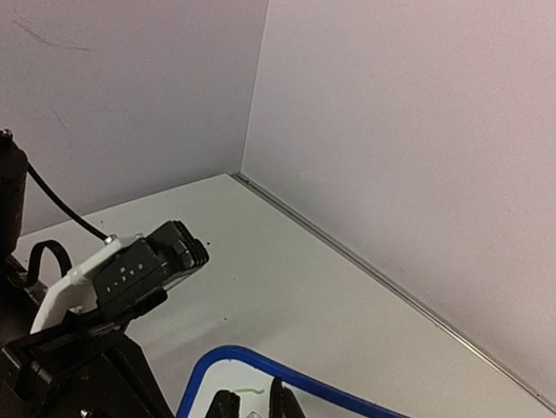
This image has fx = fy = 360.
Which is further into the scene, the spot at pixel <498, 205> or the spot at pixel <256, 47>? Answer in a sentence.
Comparing how far the spot at pixel <498, 205> and the spot at pixel <256, 47> are from the camera, the farther is the spot at pixel <256, 47>.
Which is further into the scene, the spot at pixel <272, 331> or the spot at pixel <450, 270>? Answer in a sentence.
Comparing how far the spot at pixel <272, 331> and the spot at pixel <450, 270> are from the camera, the farther is the spot at pixel <450, 270>.
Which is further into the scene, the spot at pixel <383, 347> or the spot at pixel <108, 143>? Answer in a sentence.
Comparing how far the spot at pixel <383, 347> and the spot at pixel <108, 143> are from the camera, the farther is the spot at pixel <108, 143>.
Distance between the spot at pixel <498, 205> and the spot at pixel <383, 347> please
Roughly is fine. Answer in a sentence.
From the spot at pixel <498, 205> to the spot at pixel <383, 347> it is 9 inches.
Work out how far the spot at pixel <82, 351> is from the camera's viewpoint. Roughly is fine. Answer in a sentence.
The spot at pixel <82, 351> appears at a camera distance of 6 inches.
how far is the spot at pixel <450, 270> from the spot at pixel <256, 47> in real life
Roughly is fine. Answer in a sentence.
The spot at pixel <256, 47> and the spot at pixel <450, 270> sit about 19 inches from each other.
